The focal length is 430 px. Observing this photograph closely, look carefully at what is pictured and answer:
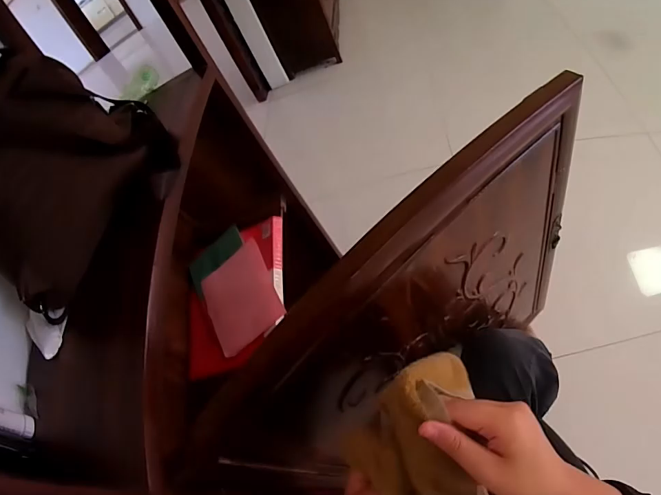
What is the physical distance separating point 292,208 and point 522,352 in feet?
2.038

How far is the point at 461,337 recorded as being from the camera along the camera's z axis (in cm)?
66.1

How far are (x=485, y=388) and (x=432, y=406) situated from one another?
0.328 metres

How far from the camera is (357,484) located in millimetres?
333

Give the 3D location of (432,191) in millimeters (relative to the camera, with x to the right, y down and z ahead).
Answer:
(95, -55, 398)

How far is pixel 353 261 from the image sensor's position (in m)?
0.380

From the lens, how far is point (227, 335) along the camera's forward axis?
0.831 m

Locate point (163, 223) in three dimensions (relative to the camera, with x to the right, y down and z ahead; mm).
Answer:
(-202, -36, 482)

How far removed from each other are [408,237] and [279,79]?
1.998 m

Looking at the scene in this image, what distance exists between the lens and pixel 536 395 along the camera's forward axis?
50.6 cm

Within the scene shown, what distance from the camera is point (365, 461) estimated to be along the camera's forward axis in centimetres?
31.5

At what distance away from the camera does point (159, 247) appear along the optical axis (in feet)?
1.520

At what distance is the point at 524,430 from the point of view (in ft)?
0.812

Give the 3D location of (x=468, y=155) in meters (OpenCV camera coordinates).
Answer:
(0.132, -0.096, 0.406)

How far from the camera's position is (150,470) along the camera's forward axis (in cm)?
32.6
